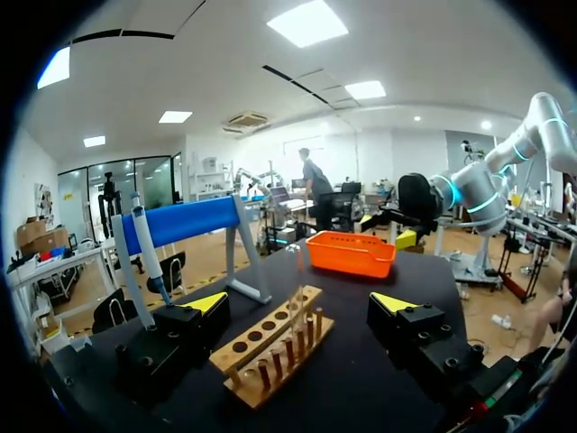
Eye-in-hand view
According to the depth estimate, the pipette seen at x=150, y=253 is 0.234 metres from the camera.
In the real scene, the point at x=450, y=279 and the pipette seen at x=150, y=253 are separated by 0.763 metres, point to point.
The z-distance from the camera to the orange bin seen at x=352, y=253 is 0.558 metres.
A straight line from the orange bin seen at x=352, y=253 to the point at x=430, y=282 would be 0.271 metres long.
